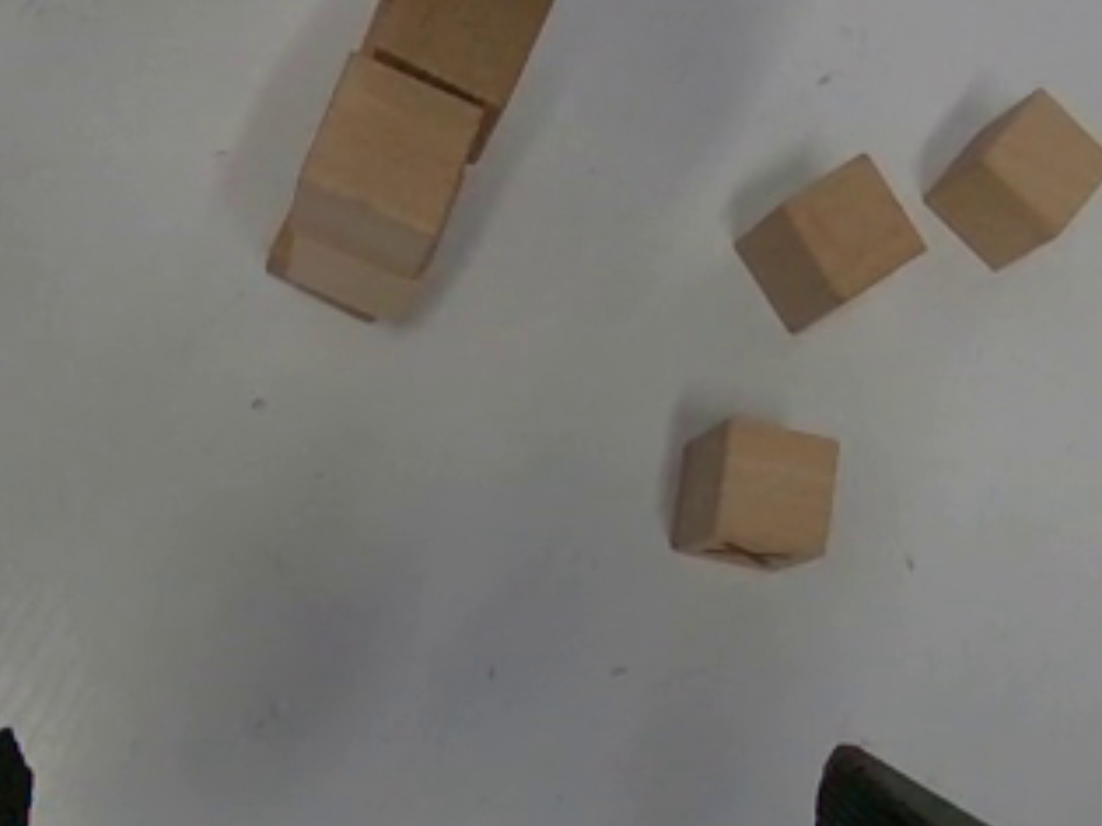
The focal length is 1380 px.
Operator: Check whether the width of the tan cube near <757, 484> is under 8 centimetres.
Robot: Yes
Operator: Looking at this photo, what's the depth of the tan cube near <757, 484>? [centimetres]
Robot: 33.2 centimetres
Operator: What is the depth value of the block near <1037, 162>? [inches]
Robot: 14.1 inches
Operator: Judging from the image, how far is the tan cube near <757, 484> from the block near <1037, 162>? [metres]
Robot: 0.121 metres
